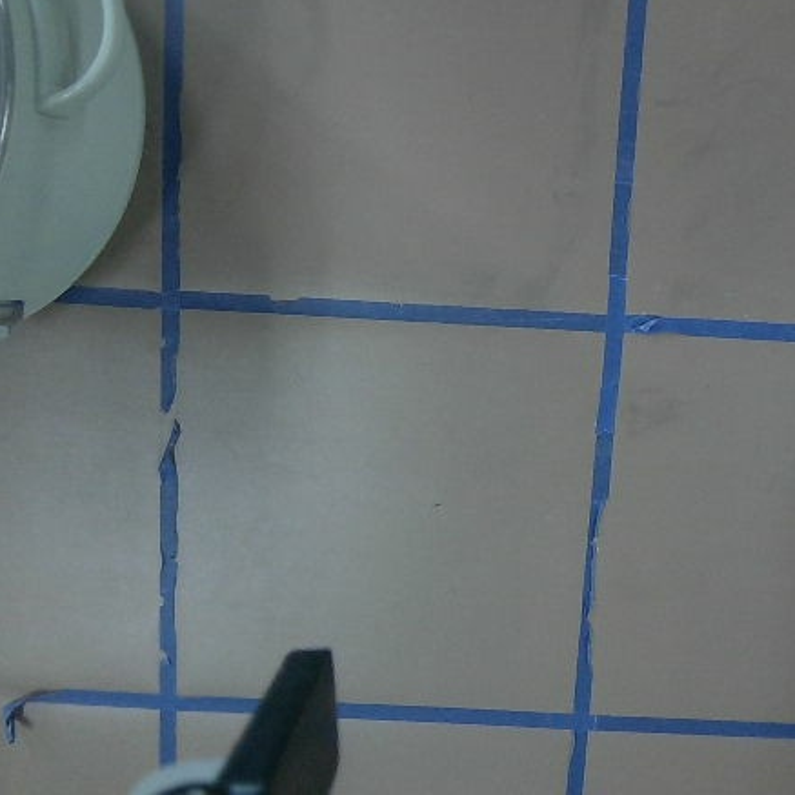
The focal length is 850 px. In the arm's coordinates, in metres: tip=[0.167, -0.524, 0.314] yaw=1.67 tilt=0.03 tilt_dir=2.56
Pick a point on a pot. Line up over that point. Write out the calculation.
Pot: at (40, 84)
Going straight down, the gripper lands at: (539, 421)
Gap right in the image: about -0.194 m
Gap up in the image: about 0.155 m
Image right, in the arm's axes = (cos(yaw), sin(yaw)) = (cos(1.67), sin(1.67)) = (-0.099, 0.995)
Image up, in the arm's axes = (-sin(yaw), cos(yaw)) = (-0.995, -0.099)
Move = gap right * image right + gap up * image up = -0.194 * (-0.099, 0.995) + 0.155 * (-0.995, -0.099) = (-0.135, -0.208) m
Target = tip + move = (0.167, -0.524) + (-0.135, -0.208) = (0.032, -0.732) m
Length of the move = sqrt((-0.135)^2 + (-0.208)^2) = 0.248 m
Lined up already (within 0.02 m)? 0.248 >= 0.02, so no
